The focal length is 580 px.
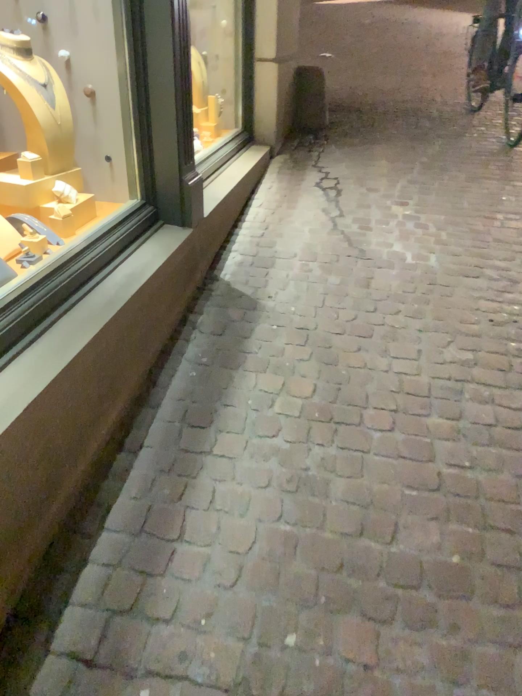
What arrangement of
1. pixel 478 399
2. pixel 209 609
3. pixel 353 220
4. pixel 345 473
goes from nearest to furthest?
pixel 209 609 → pixel 345 473 → pixel 478 399 → pixel 353 220

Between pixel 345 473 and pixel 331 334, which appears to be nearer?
pixel 345 473

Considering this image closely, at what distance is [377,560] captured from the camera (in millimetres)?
1418

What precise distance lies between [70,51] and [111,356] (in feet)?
4.20

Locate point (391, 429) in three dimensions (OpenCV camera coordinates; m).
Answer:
(0.41, 0.28, 1.81)

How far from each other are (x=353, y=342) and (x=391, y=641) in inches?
45.2

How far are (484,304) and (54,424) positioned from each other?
71.6 inches

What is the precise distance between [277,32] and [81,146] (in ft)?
6.72

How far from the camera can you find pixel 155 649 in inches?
49.0

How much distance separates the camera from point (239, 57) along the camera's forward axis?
3906 mm

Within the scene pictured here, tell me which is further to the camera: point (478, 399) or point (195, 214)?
point (195, 214)

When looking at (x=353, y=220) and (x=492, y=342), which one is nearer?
(x=492, y=342)

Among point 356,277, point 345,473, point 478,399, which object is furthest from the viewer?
point 356,277

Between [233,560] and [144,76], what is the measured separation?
1.74 meters

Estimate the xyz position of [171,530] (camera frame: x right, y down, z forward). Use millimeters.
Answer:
(-229, 491, 1492)

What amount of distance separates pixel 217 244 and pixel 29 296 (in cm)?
134

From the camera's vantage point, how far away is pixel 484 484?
1.63 metres

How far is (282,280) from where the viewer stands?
8.61ft

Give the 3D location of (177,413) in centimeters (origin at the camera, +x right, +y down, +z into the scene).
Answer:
(-27, 24, 187)

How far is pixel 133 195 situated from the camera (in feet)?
7.70

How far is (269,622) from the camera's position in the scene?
129 centimetres

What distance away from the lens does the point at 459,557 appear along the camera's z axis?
56.2 inches

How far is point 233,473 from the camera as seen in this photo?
1658 mm
